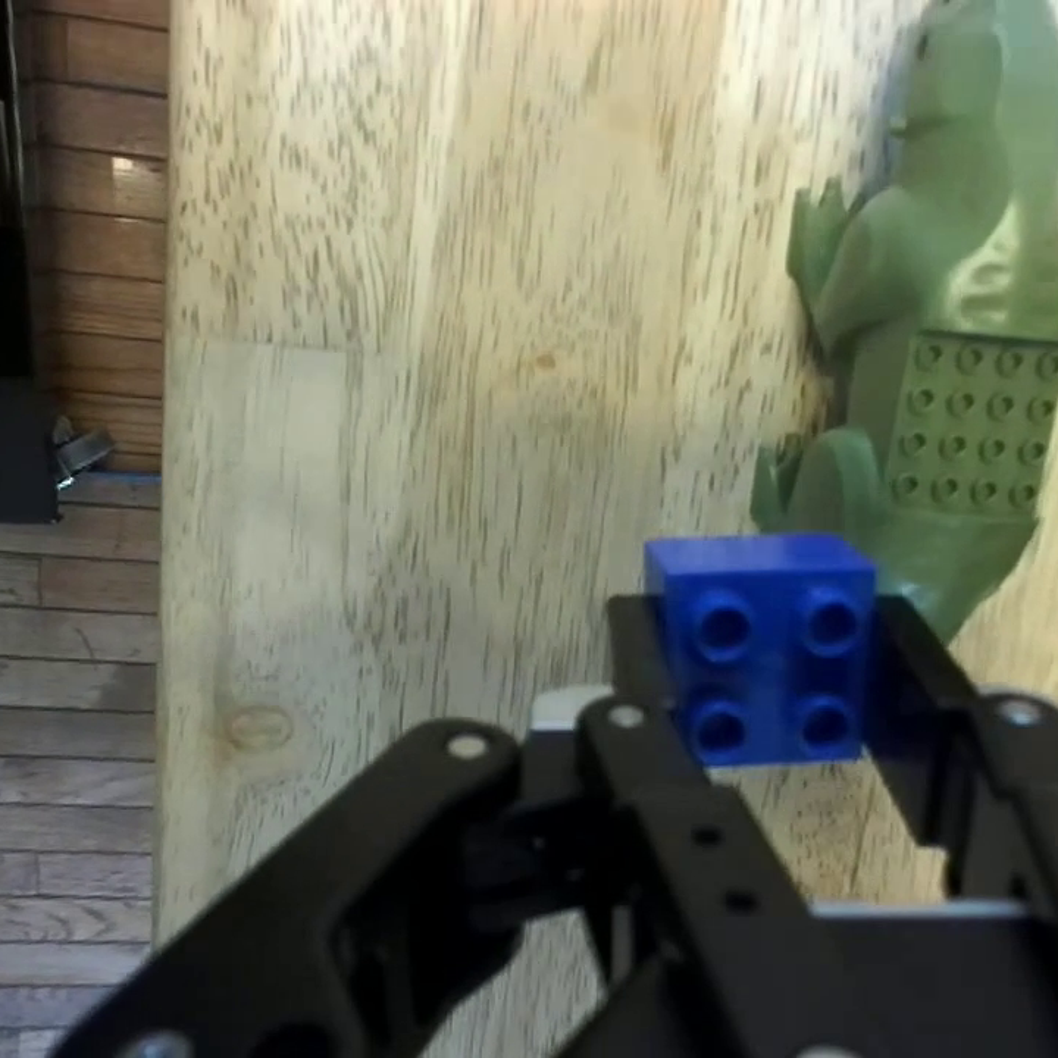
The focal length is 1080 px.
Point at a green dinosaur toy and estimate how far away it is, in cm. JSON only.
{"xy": [945, 312], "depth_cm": 19.3}
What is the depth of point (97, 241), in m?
1.06
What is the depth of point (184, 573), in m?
0.24
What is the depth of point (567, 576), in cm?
25.4
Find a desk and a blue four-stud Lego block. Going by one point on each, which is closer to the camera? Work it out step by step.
Desk: at (504, 443), depth ~ 24.3 cm
Blue four-stud Lego block: at (764, 661), depth ~ 16.2 cm
Depths: 16.2 < 24.3
Answer: blue four-stud Lego block
